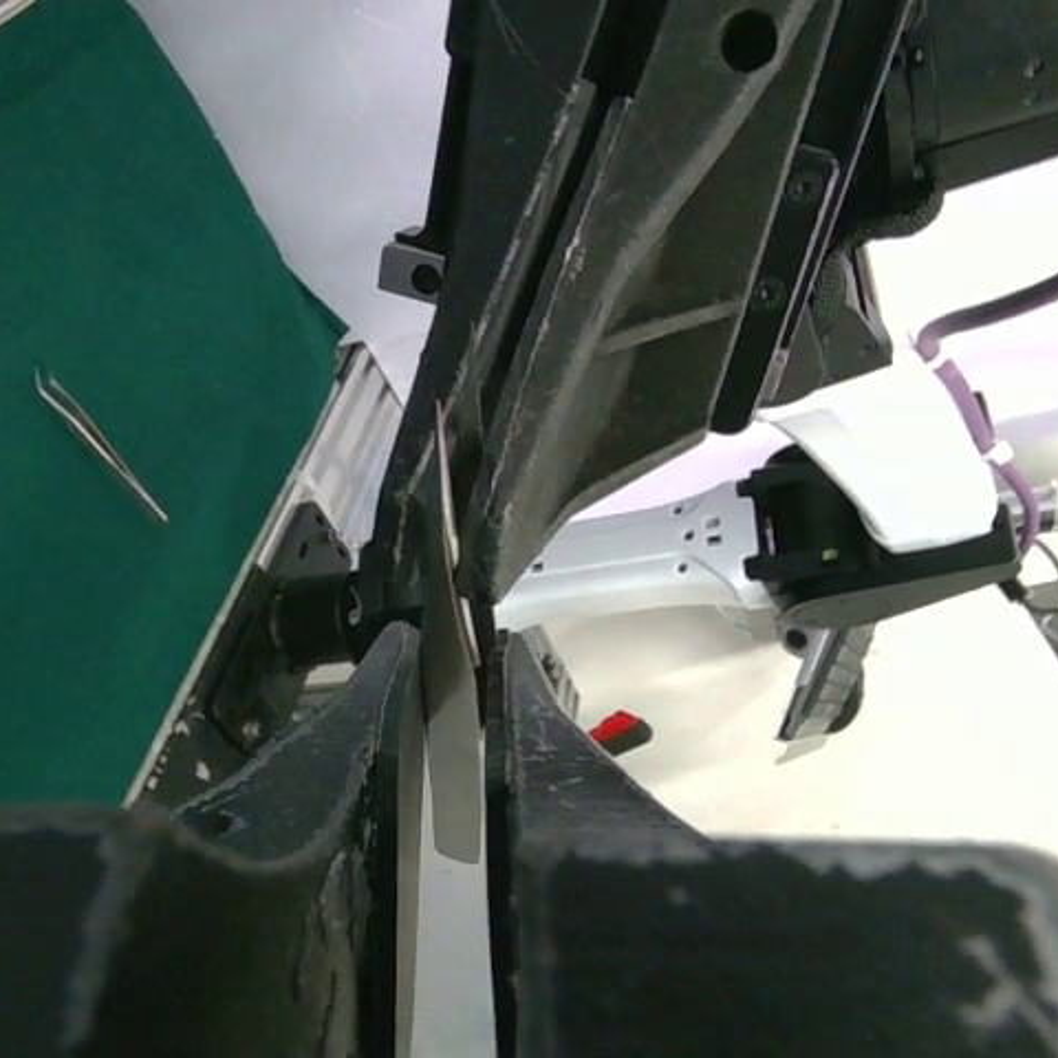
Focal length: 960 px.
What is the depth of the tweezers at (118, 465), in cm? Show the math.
Physical size ≈ 11.5 cm
Opposite edges: (33, 371), (168, 520)
Size in the image = √((168 − 33)² + (520 − 371)²) = 201 px
Distance from the camera = focal length × physical size / size in the image = 960 × 11.5 / 201 = 54.9 cm
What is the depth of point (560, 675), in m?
1.163
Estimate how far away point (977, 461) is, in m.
0.405
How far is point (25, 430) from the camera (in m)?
0.497
